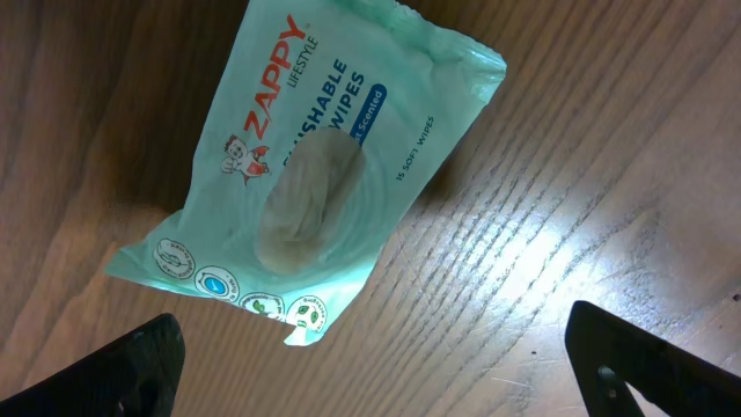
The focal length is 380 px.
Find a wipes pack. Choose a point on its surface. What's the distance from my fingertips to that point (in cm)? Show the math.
Where the fingertips would meet: at (366, 344), depth ≈ 9.5 cm
Wipes pack: at (356, 90), depth ≈ 10.5 cm
Forward = object depth − fingertip depth = 10.5 − 9.5 = 1.0 cm
Right of the fingertips ≈ -0.3 cm
Down from the fingertips ≈ -6.7 cm
Total distance = √(forward² + right² + down²) = √(1.0² + (-0.3)² + (-6.7)²) = 6.8 cm
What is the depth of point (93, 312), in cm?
16.1
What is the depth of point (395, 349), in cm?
16.0
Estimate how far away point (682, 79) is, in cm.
12.9
